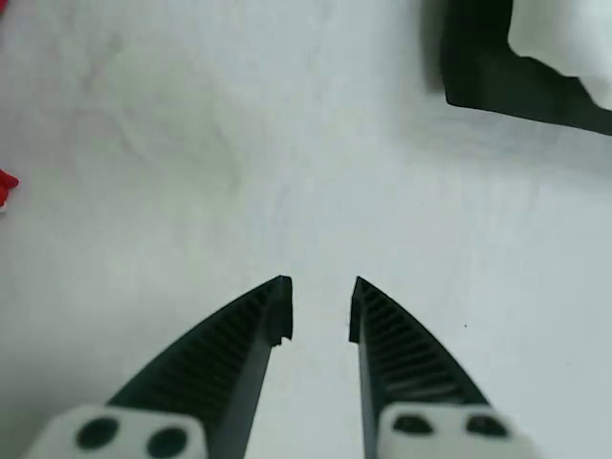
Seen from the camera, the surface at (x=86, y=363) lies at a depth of 0.19 metres.
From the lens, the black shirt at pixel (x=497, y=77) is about 0.16 metres away.
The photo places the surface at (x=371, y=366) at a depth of 0.09 metres.
